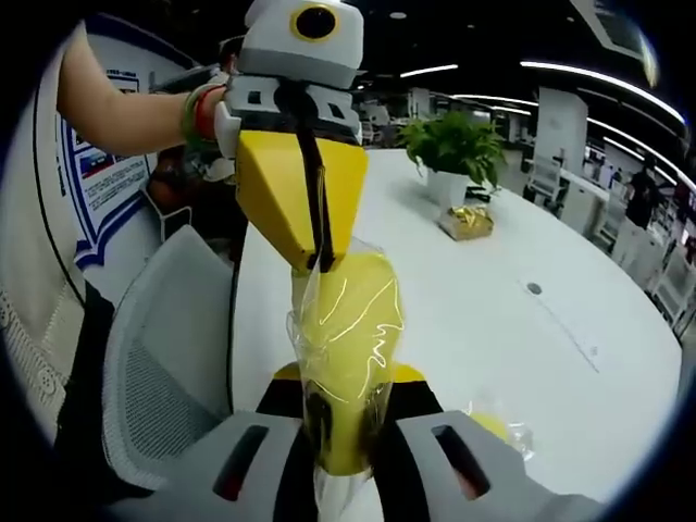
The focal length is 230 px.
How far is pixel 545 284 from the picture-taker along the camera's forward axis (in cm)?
38.9

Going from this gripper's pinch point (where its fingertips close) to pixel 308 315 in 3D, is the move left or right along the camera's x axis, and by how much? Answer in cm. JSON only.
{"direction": "left", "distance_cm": 2.4}

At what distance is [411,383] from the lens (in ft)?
0.247

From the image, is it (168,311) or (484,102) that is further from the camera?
(484,102)

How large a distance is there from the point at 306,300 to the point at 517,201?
3.658 feet

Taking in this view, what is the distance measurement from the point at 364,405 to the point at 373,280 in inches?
1.68

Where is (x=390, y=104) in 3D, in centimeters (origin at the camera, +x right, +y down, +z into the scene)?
(103.2, -375.1, 467.5)

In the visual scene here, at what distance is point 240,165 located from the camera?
0.067 m

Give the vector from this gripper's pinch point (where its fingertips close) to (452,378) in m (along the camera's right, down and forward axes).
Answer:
(0.133, 0.113, 0.135)

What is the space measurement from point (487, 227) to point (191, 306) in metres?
0.704

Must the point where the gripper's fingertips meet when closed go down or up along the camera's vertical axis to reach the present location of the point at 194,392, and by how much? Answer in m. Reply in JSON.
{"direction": "down", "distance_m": 0.125}

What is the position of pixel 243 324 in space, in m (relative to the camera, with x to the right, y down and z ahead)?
(-0.185, 0.117, 0.360)

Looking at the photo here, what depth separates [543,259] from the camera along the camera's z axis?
1.525 feet

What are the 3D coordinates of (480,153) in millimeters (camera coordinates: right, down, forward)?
(398, -315, 563)

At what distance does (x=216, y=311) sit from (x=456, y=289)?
45.2cm

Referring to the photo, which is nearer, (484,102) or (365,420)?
(365,420)

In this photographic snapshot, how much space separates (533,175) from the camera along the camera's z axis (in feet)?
7.539

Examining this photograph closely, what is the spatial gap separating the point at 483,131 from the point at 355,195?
29.03 inches

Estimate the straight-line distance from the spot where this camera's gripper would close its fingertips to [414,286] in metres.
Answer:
0.318

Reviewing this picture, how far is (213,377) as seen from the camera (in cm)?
26.5

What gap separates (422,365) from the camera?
0.286m

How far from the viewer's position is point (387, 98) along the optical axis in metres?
4.587

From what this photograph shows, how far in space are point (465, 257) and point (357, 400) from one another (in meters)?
0.512

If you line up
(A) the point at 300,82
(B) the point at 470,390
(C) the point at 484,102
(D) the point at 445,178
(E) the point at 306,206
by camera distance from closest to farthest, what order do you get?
(E) the point at 306,206, (A) the point at 300,82, (B) the point at 470,390, (D) the point at 445,178, (C) the point at 484,102

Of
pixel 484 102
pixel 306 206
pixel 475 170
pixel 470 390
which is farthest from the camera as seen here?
pixel 484 102

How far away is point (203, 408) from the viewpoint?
0.211 meters

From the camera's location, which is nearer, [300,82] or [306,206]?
[306,206]
